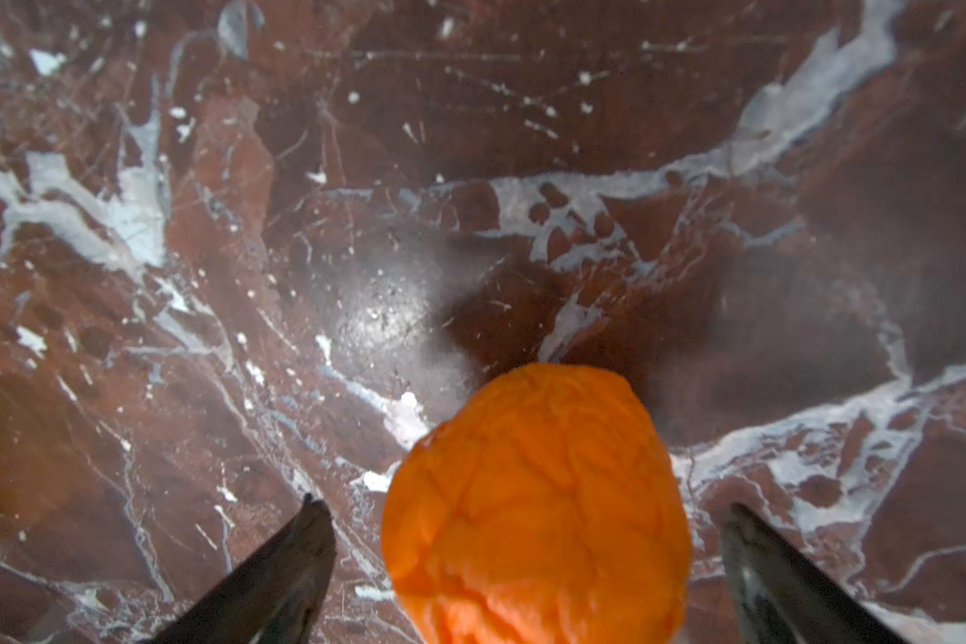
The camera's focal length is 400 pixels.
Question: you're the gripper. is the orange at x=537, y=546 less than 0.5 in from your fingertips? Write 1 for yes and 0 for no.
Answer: 0

